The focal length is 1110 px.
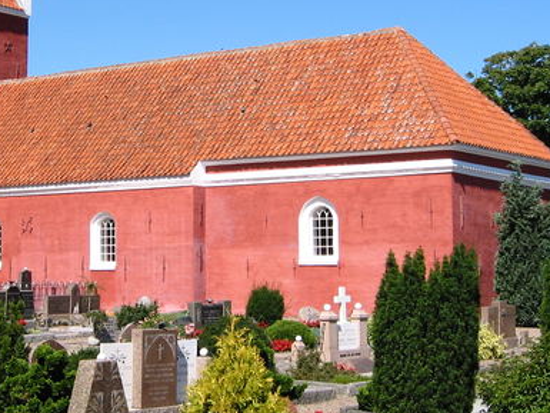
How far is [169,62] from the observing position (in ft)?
106

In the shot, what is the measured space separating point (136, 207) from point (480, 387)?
17.1 metres

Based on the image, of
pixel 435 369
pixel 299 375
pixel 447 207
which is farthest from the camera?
pixel 447 207

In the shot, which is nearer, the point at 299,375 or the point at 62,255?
the point at 299,375

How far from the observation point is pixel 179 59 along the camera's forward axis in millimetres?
32043

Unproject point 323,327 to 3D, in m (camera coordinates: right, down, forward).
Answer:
(0.81, 2.05, 19.17)

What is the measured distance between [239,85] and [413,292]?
18.3 meters

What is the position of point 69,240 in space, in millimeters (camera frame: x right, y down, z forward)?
(-5482, 924, 29453)

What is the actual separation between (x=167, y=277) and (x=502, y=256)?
803 cm

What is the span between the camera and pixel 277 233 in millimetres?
26717

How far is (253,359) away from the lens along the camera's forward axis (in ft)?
28.3

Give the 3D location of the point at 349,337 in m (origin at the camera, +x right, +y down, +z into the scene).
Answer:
(1.33, 2.37, 20.49)

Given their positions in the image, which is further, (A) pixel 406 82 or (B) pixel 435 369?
(A) pixel 406 82

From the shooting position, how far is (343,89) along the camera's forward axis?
27.3 meters

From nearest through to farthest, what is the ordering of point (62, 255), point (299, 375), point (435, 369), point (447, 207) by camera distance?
point (435, 369) → point (299, 375) → point (447, 207) → point (62, 255)

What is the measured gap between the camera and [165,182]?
27.7 meters

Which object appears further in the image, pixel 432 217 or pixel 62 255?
pixel 62 255

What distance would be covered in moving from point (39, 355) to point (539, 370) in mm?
5058

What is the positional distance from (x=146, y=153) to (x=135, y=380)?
16.3 meters

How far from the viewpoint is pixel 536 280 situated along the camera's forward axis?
25.9 m

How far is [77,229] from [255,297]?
6.68 meters

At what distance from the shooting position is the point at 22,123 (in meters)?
32.4

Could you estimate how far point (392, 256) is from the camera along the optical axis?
13.1 meters
